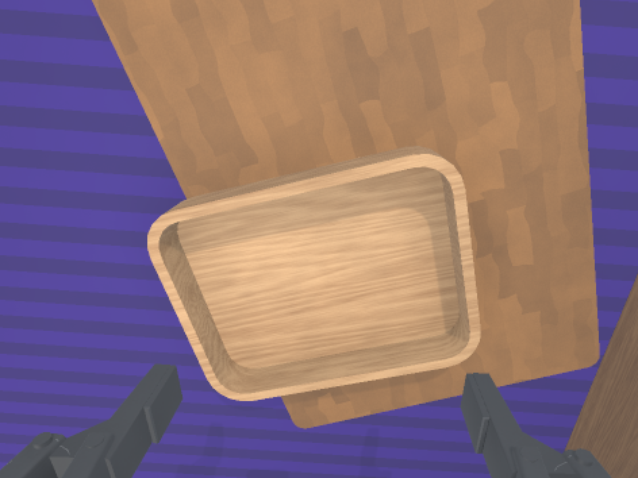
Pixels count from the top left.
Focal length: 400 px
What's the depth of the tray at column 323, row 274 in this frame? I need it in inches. 10.3 in
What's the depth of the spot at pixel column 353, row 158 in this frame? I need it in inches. 9.3 in
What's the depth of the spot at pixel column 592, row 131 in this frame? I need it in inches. 8.7 in
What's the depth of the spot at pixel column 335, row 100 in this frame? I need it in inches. 8.9 in
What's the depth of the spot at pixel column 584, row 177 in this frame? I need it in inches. 9.0 in
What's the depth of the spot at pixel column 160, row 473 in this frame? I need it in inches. 13.7 in
